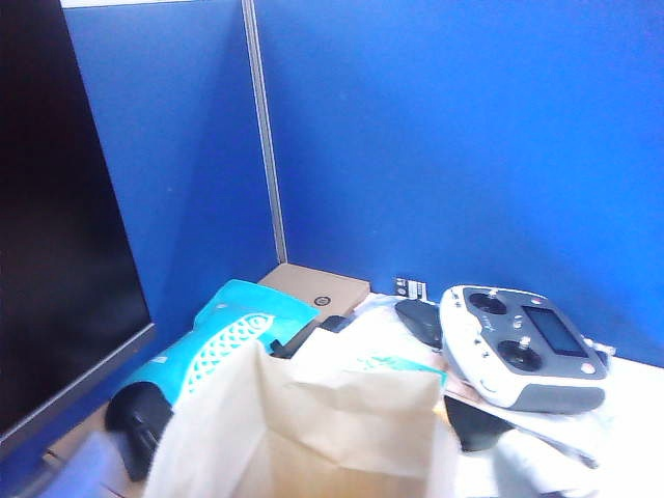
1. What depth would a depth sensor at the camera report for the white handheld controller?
Roughly 50.1 centimeters.
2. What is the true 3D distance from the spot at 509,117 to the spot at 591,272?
That's roughly 20.6 centimeters.
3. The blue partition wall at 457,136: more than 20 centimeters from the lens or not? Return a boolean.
True
